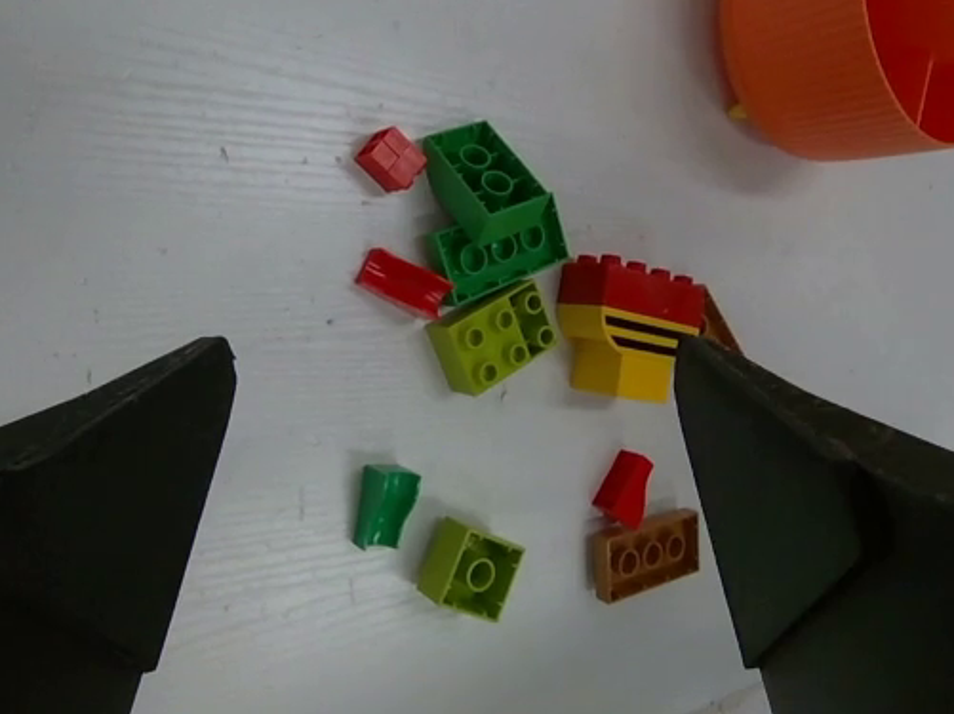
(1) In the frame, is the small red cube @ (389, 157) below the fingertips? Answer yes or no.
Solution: No.
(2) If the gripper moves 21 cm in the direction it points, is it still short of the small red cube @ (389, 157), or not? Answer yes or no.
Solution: No.
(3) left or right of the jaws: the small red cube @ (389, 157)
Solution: Confirmed: left.
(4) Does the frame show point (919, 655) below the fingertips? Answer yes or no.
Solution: Yes.
